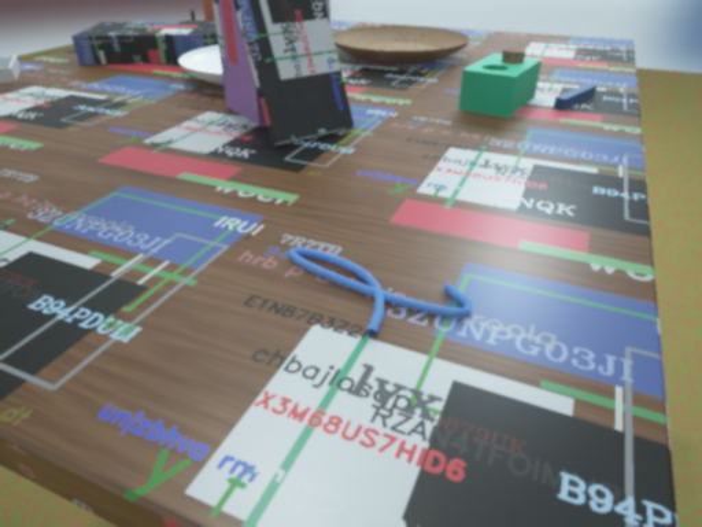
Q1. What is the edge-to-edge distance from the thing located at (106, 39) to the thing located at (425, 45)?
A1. 14.1 cm

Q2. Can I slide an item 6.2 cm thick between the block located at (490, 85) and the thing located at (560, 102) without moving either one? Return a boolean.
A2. false

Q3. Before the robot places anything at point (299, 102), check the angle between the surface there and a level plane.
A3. 65 deg

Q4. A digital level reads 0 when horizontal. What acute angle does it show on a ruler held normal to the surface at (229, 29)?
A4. 0 deg

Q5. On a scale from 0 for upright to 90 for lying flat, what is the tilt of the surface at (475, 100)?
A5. 0 deg

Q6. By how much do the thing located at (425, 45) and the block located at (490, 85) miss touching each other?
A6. 10.6 cm

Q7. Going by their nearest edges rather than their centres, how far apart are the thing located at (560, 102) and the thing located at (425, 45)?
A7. 18.0 cm

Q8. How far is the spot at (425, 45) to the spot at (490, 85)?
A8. 31.6 cm

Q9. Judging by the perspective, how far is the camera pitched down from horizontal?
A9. 34 deg

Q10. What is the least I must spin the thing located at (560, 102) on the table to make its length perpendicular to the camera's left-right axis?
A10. 45 deg

